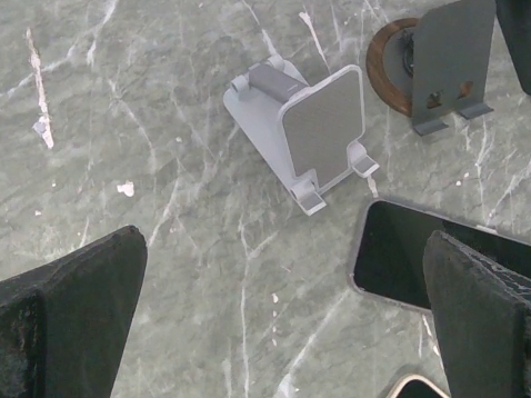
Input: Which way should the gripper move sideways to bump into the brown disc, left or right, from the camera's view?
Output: Right.
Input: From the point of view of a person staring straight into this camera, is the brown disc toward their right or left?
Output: Left.
